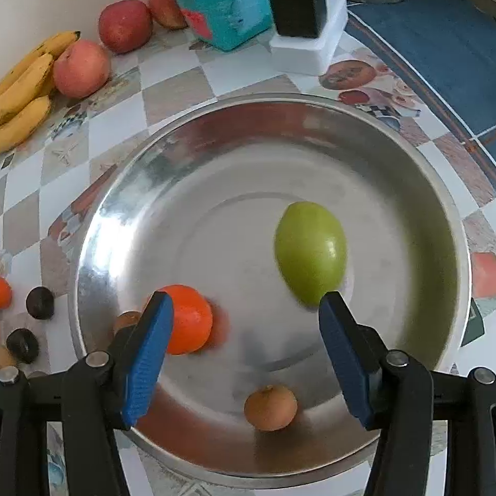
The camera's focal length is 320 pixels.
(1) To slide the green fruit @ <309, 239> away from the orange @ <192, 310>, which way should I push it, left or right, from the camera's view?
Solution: right
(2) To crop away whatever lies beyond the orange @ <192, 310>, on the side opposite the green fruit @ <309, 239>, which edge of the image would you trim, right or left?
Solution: left
